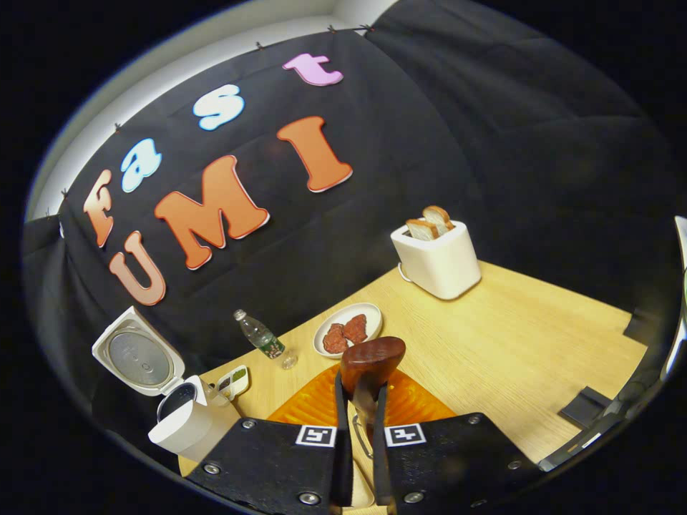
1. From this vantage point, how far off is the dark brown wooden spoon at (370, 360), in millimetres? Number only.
95
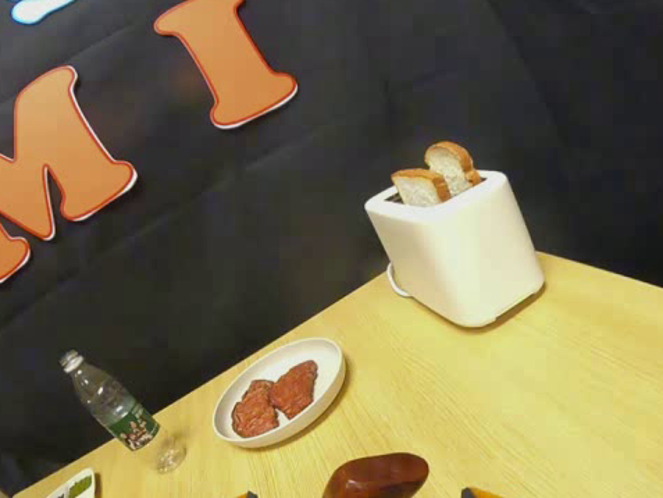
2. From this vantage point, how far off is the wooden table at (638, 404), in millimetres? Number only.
242
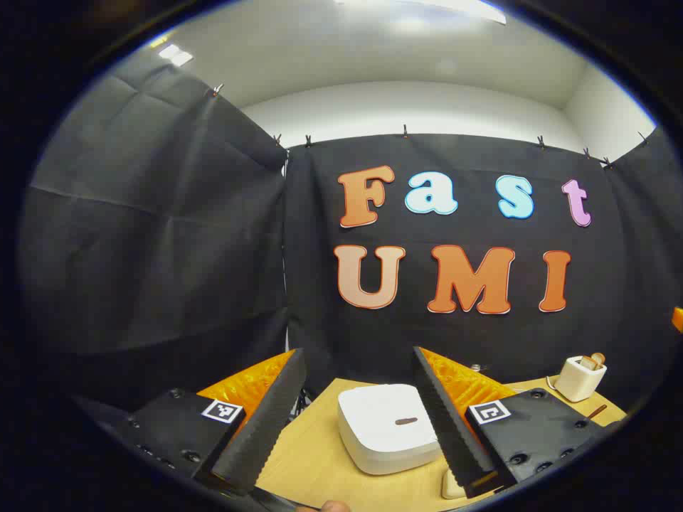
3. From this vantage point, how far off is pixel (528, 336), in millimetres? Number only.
653
